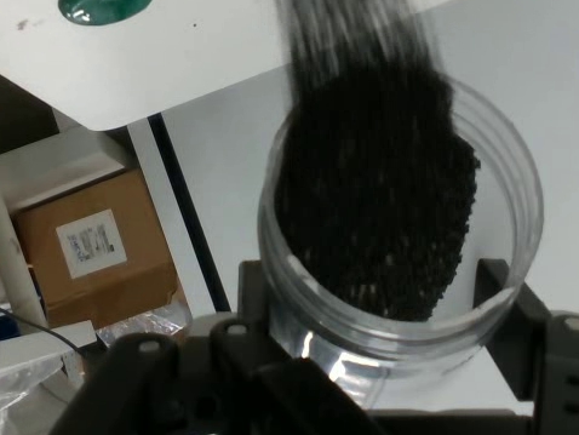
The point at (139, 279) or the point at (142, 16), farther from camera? point at (139, 279)
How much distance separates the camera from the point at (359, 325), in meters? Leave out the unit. 0.16
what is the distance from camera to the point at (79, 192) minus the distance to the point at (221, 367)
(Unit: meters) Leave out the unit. 1.09
